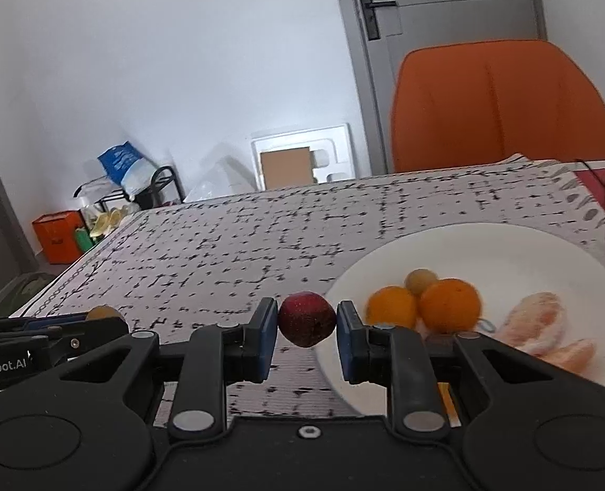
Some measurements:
Tell me the distance from the camera to the point at column 3, row 170. In m, please.
Looks like 2.27 meters.
Looking at this photo, what's the depth of the point at column 413, row 394 (m)?
It's 0.07 meters away.
If I'm looking through this camera, how far away is the point at column 202, row 56 (m)?
It's 1.68 meters away.
Estimate how far from the lens the point at column 245, row 77 is. In m, please.
Estimated at 1.70 meters.
Camera-to-point at column 222, row 4 range (m)?
The depth is 1.53 meters.
What distance separates the point at column 316, row 146 from the camera (m)?
Looks like 1.77 meters.
How far is it from the point at column 316, row 146 over to the point at column 306, row 90 (m)?
I'd say 0.27 meters.
